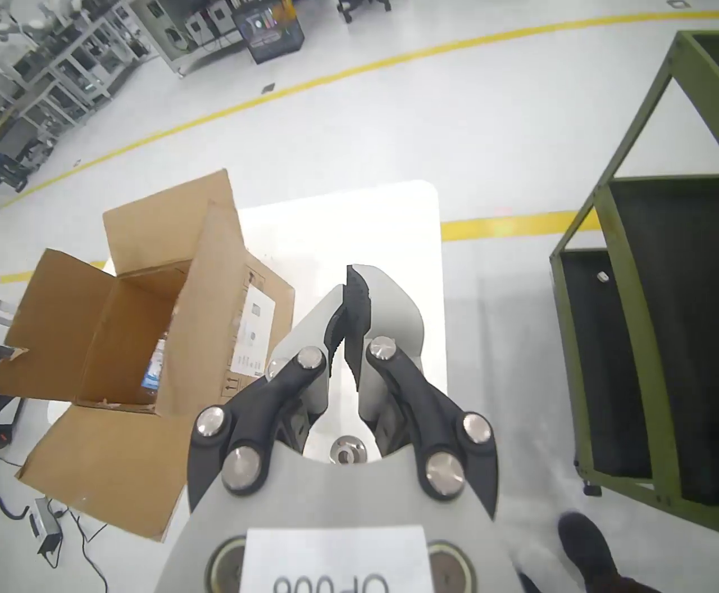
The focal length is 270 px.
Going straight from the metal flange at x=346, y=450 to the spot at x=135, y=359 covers 44 centimeters.
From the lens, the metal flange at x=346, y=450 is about 40 centimeters away.
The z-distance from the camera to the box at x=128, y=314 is 51 centimeters.
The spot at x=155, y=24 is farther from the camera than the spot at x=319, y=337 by 241 centimeters.
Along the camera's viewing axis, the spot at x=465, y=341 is 100 centimeters out.
